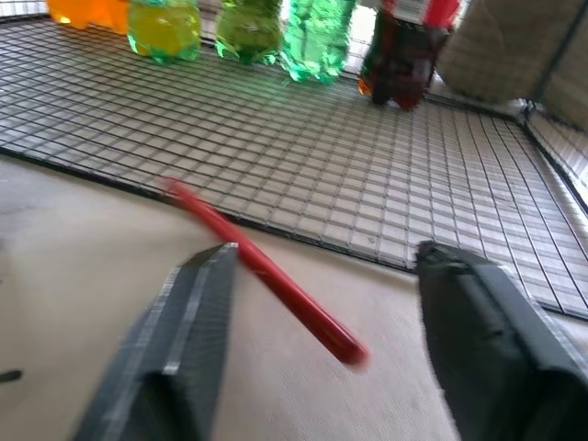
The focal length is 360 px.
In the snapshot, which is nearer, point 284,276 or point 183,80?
point 284,276

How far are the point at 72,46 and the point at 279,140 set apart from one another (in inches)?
8.92

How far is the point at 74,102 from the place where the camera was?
0.229 meters

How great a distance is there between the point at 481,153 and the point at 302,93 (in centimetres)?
15.0

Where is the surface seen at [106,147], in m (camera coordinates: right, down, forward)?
(-0.098, -0.040, 0.193)

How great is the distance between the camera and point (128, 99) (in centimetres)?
24.3

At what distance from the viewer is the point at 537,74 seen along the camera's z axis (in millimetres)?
320

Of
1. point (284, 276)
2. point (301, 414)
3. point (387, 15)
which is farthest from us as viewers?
point (387, 15)

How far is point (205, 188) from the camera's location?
17.8 cm

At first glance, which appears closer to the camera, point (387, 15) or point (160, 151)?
point (160, 151)

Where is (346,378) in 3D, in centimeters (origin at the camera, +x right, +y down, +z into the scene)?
(1.8, 5.0, 11.5)

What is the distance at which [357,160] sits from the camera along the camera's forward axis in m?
0.228

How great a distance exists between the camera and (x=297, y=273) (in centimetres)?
14.6

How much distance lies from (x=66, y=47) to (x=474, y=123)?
0.364m

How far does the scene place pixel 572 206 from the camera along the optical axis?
0.230 metres

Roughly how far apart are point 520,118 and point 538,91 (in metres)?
0.026

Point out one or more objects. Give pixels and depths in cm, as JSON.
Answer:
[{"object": "opener", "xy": [265, 274], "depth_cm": 13.4}]

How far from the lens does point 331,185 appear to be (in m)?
0.200
